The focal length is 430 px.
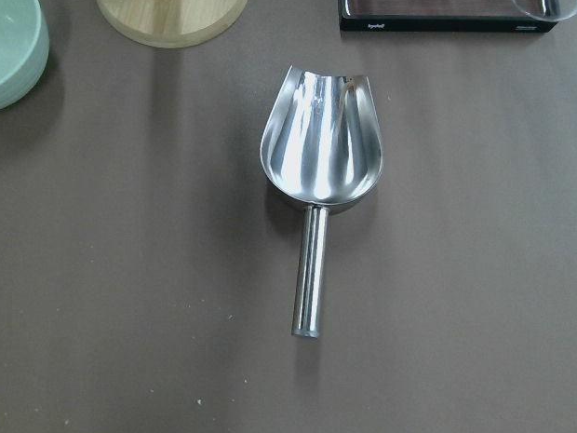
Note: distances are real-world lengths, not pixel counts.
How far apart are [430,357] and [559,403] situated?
10.3 centimetres

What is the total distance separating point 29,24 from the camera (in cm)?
36.7

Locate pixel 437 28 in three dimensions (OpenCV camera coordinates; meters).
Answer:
(0.142, -0.179, 0.408)

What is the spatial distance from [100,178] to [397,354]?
281 mm

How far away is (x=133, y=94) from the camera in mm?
384

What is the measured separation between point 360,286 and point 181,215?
0.517 feet

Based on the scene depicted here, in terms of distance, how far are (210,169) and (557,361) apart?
1.042ft

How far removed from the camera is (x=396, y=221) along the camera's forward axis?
360mm

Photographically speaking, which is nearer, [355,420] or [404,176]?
[355,420]

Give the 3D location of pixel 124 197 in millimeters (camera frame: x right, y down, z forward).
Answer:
(-137, -16, 359)

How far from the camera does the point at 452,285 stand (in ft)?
1.14

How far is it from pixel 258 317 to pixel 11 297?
193 mm

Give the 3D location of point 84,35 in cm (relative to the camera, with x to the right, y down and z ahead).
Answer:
(-19.0, -16.8, 39.9)

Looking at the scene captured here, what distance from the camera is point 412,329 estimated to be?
33.7 cm

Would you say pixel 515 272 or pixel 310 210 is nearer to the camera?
pixel 310 210

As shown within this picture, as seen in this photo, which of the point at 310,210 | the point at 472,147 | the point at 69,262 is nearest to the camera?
the point at 310,210

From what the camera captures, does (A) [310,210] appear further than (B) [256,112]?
No

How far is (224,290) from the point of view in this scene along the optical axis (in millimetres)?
341

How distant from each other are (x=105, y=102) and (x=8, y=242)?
0.465 feet

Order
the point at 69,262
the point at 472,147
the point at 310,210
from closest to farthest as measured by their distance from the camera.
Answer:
the point at 310,210
the point at 69,262
the point at 472,147

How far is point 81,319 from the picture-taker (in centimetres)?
33.1

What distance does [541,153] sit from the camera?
0.38m

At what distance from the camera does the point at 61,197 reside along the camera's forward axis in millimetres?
357
